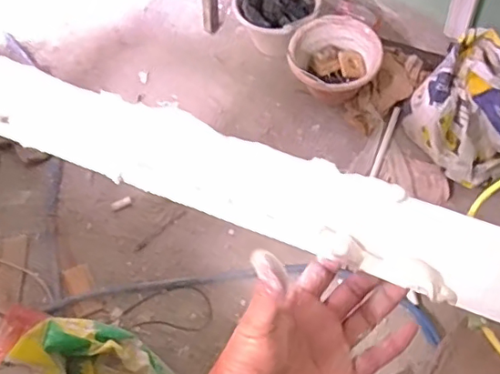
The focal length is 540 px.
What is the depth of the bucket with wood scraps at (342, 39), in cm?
158.5
